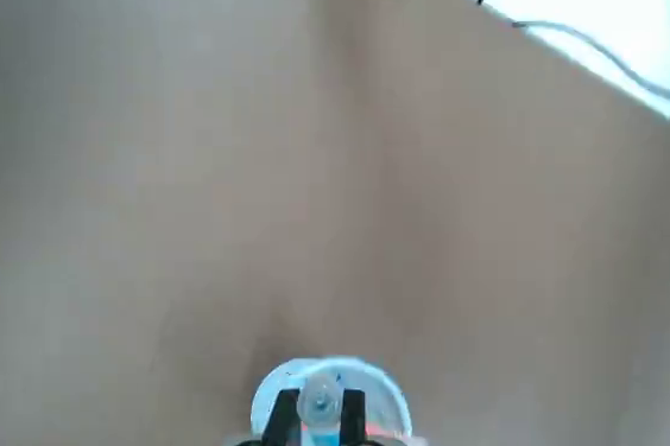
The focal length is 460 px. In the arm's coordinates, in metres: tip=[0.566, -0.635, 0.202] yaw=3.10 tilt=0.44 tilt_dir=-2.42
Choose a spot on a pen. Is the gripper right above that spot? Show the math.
Pen: pixel (320, 402)
Going straight down, the gripper lands at: (323, 415)
Gap right in the image: about -0.002 m
Gap up in the image: about 0.004 m
Image right, in the arm's axes = (cos(yaw), sin(yaw)) = (cos(3.10), sin(3.10)) = (-0.999, 0.042)
Image up, in the arm's axes = (-sin(yaw), cos(yaw)) = (-0.042, -0.999)
Move = gap right * image right + gap up * image up = -0.002 * (-0.999, 0.042) + 0.004 * (-0.042, -0.999) = (0.002, -0.004) m
Target = tip + move = (0.566, -0.635) + (0.002, -0.004) = (0.568, -0.639) m
Length of the move = sqrt(0.002^2 + (-0.004)^2) = 0.004 m
Lined up (within 0.02 m)? 0.004 < 0.02, so yes
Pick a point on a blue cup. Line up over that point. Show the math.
Blue cup: pixel (389, 409)
Going straight down, the gripper lands at: (323, 415)
Gap right in the image: about 0.046 m
Gap up in the image: about -0.007 m
Image right, in the arm's axes = (cos(yaw), sin(yaw)) = (cos(3.10), sin(3.10)) = (-0.999, 0.042)
Image up, in the arm's axes = (-sin(yaw), cos(yaw)) = (-0.042, -0.999)
Move = gap right * image right + gap up * image up = 0.046 * (-0.999, 0.042) + (-0.007) * (-0.042, -0.999) = (-0.046, 0.009) m
Target = tip + move = (0.566, -0.635) + (-0.046, 0.009) = (0.520, -0.626) m
Length of the move = sqrt((-0.046)^2 + 0.009^2) = 0.047 m
Lined up to begin with (within 0.02 m)? 0.047 >= 0.02, so no
